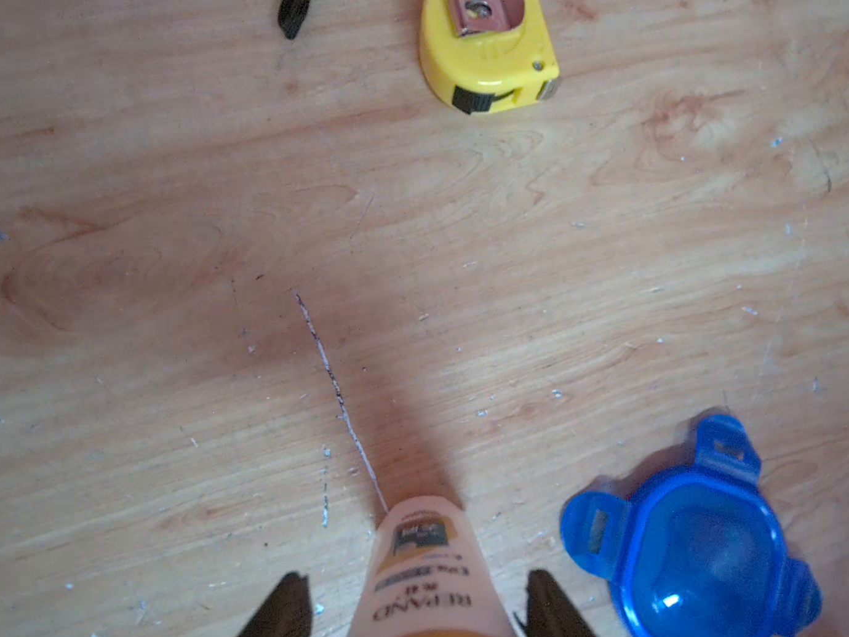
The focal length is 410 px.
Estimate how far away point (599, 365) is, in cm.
19.7
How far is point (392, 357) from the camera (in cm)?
18.7
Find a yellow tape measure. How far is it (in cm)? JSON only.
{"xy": [491, 58], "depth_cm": 17.9}
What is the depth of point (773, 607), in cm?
18.9
